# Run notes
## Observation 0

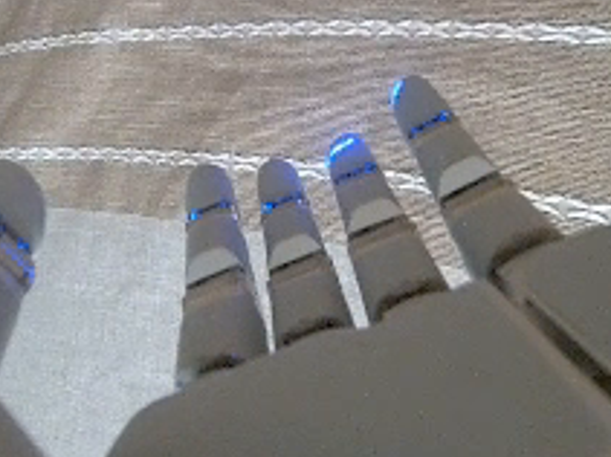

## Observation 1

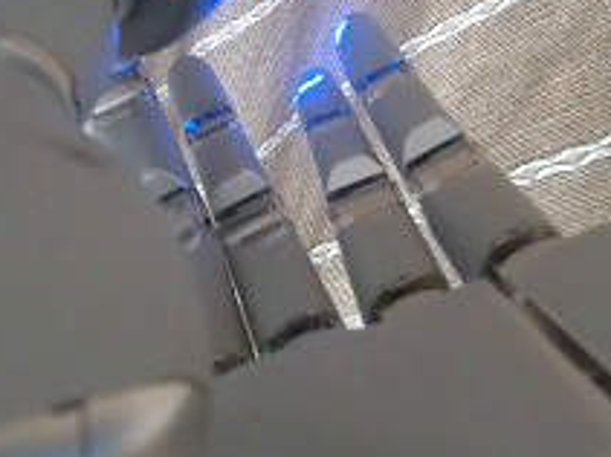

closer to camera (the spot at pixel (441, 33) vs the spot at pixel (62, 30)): The spot at pixel (62, 30).
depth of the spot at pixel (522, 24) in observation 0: 0.44 m.
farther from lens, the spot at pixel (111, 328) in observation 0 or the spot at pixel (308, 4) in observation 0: The spot at pixel (111, 328) in observation 0.
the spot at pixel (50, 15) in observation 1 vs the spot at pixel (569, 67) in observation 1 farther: The spot at pixel (569, 67) in observation 1.
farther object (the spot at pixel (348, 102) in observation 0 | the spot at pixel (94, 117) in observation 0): The spot at pixel (94, 117) in observation 0.
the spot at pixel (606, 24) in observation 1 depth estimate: 0.38 m.
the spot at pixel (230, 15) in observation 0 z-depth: 0.55 m.
